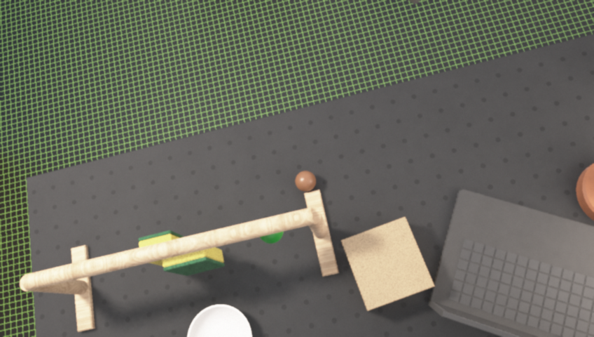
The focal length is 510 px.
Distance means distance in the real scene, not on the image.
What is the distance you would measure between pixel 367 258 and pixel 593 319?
1.278 feet

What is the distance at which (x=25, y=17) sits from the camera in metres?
2.28

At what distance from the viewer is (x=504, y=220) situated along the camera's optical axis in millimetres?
920

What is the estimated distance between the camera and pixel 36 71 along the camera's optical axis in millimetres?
2194

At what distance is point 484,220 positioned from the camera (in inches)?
36.40

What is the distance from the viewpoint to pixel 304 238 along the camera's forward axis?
0.97 metres

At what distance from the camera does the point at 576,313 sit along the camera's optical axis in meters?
0.86

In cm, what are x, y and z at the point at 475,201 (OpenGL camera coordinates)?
(32.6, -6.0, -93.6)

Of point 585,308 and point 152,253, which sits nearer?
point 152,253

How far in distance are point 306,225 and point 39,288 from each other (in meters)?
0.46

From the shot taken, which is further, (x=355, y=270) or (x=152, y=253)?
(x=355, y=270)

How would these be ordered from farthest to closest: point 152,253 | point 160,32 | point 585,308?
1. point 160,32
2. point 585,308
3. point 152,253

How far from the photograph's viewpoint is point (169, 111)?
2.06m

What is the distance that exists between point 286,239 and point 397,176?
244mm

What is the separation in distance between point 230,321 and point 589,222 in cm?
67.0

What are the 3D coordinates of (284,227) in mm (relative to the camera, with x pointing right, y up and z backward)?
(-20, -92, -790)

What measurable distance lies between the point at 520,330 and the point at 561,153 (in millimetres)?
333

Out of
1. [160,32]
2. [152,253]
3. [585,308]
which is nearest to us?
[152,253]

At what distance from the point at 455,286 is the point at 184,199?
21.16 inches

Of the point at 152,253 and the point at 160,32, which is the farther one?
the point at 160,32

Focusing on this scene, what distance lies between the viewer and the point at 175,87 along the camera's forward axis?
6.855ft

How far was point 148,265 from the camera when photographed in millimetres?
991

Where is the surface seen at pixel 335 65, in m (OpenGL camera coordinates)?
(0.154, 0.407, -2.027)
